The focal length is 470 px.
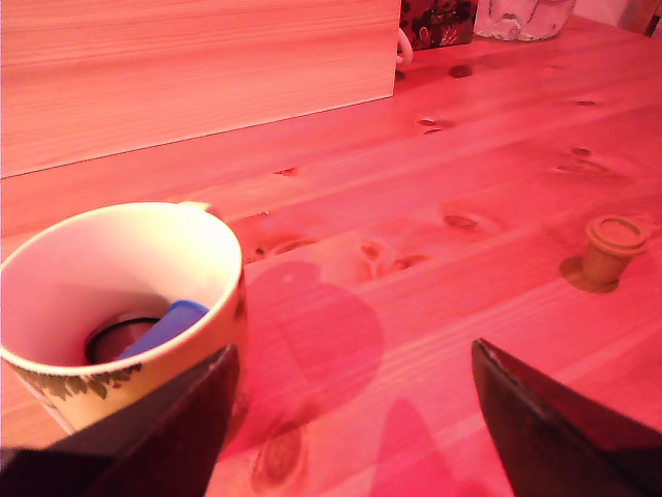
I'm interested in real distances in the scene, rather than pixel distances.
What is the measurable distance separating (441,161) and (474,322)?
0.564 ft

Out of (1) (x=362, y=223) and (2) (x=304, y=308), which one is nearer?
(2) (x=304, y=308)

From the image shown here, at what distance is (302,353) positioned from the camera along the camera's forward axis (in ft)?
0.756

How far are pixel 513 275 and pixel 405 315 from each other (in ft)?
0.240

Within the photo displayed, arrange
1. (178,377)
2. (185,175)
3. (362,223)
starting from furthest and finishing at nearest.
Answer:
(185,175), (362,223), (178,377)

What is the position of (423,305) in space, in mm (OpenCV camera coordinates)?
(49, 29, 254)

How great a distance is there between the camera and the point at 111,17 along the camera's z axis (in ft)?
1.059

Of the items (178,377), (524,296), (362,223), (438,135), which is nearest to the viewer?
(178,377)

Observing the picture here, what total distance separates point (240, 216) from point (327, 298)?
98 millimetres

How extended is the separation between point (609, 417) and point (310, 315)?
17.7 centimetres

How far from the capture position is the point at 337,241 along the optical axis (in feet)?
0.978

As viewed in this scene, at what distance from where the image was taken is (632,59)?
1.818 feet

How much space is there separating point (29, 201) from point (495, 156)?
35.3 cm

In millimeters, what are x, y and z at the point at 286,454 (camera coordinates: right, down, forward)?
(-20, 83, 192)

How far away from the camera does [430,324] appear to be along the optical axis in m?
0.245

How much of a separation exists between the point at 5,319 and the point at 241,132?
0.958 ft

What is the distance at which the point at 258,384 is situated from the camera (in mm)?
217

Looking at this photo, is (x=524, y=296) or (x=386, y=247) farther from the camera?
(x=386, y=247)

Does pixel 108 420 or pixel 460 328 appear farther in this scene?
pixel 460 328

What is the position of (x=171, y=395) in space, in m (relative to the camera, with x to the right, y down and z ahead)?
(-0.034, 0.030, 0.097)

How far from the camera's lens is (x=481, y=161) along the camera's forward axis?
0.374 m

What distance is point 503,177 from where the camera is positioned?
355mm

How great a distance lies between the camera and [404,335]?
0.239 m
